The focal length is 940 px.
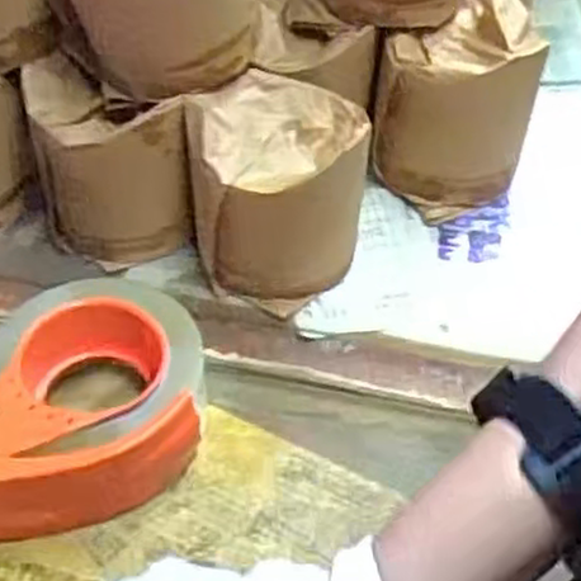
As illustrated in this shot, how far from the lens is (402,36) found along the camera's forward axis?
58.3 centimetres

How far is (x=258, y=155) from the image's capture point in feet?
1.738

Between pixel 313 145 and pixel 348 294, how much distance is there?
96 mm

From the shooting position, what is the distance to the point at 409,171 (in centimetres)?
62.1

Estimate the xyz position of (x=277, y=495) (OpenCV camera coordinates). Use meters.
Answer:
(-0.007, 0.107, 0.502)

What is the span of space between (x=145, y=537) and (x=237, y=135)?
22.2 cm

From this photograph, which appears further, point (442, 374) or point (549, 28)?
point (549, 28)

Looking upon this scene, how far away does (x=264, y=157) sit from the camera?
0.531 metres

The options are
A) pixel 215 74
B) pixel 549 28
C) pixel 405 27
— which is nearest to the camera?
pixel 215 74

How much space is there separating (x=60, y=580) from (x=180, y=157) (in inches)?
9.32

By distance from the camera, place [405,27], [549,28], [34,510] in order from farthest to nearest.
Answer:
[549,28] > [405,27] > [34,510]

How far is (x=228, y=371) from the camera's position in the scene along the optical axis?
1.806ft

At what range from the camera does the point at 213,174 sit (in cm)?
51.9

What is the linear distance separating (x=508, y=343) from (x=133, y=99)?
0.875 ft

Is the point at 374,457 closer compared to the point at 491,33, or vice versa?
the point at 374,457

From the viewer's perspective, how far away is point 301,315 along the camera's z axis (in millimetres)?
572

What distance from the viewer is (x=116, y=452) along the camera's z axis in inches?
17.87

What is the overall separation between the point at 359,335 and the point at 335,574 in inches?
9.65

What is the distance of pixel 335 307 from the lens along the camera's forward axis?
0.575 m

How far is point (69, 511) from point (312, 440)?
135mm

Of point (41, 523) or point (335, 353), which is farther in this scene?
point (335, 353)

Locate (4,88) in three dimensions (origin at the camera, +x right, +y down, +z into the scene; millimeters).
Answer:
(-173, -122, 559)

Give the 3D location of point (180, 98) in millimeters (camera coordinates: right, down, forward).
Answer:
(-62, -108, 523)
